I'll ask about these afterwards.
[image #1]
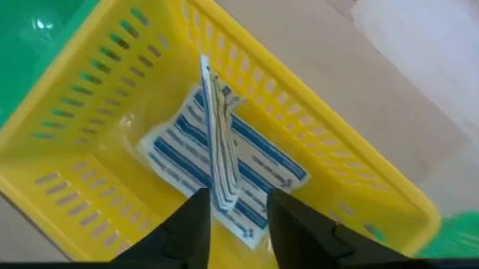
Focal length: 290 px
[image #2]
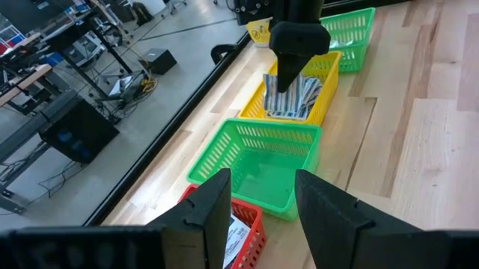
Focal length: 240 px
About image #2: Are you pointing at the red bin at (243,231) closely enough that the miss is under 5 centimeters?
no
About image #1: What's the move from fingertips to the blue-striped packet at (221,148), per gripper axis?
0.9 centimeters to the left, 0.7 centimeters up and 4.6 centimeters forward
